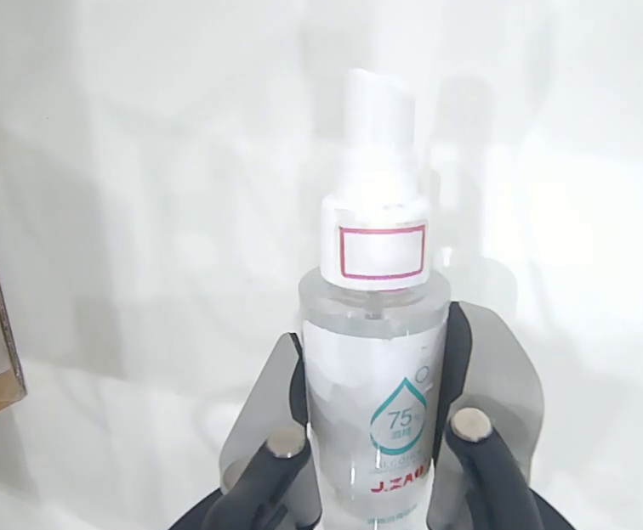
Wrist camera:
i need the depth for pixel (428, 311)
0.090 m, roughly.
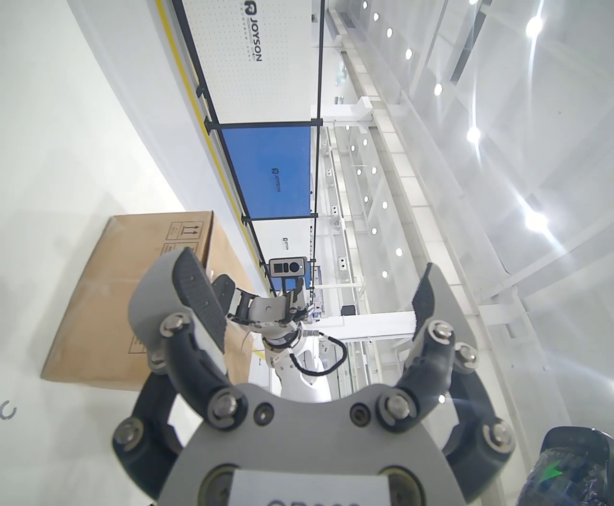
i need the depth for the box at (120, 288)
0.281 m, roughly.
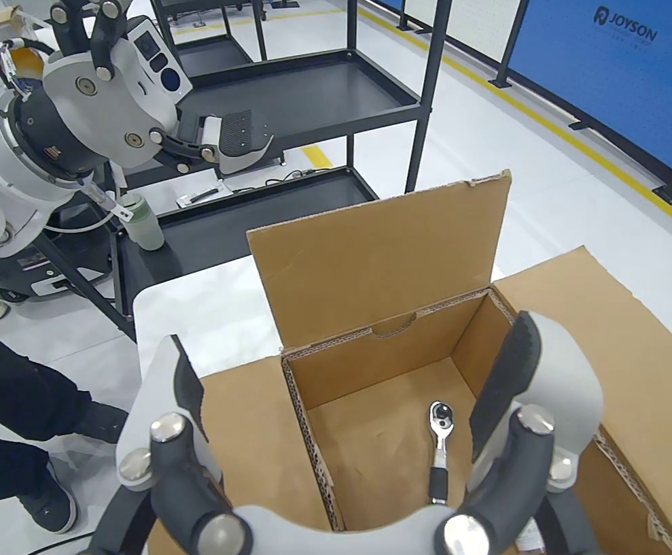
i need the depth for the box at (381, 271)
0.292 m, roughly.
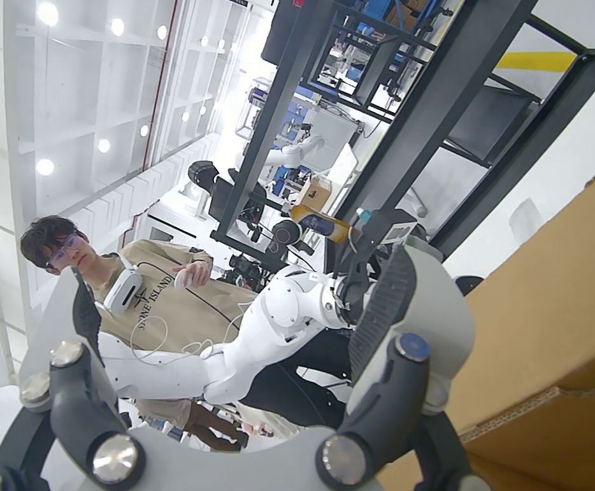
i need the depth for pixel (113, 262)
1.009 m, roughly.
